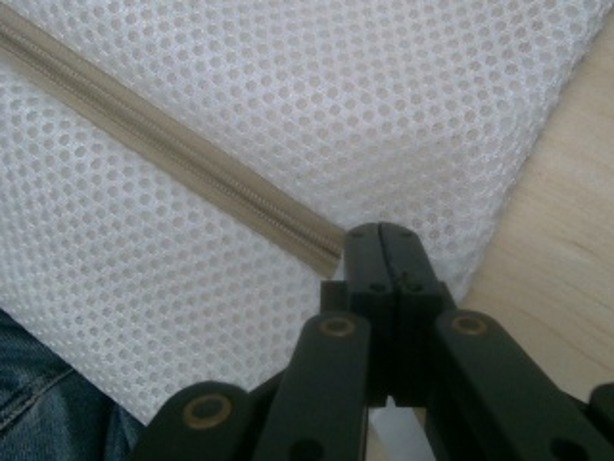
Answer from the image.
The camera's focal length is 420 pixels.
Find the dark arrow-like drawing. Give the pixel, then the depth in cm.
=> I can't spot any dark arrow-like drawing.
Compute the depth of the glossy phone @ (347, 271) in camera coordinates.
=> I can't find the glossy phone in this picture.
